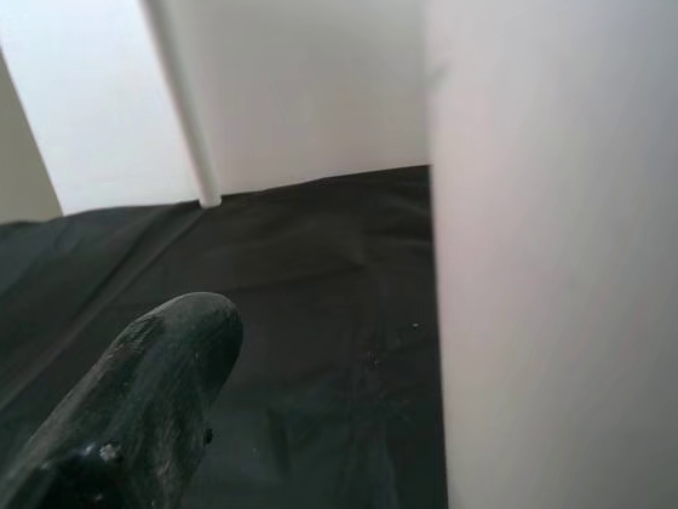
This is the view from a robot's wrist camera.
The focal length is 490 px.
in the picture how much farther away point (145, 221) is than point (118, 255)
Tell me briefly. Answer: Relative to point (118, 255), point (145, 221) is further back by 10.1 cm.
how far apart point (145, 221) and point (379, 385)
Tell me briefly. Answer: Point (145, 221) and point (379, 385) sit about 40.6 cm from each other.
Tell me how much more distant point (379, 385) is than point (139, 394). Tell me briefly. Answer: Seen from the camera, point (379, 385) lies further off than point (139, 394) by about 17.4 cm.
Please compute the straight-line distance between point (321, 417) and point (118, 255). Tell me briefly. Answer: In the real scene, point (321, 417) and point (118, 255) are separated by 31.2 cm, point to point.
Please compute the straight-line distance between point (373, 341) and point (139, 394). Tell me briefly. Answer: distance from point (373, 341) to point (139, 394) is roughly 22.1 cm
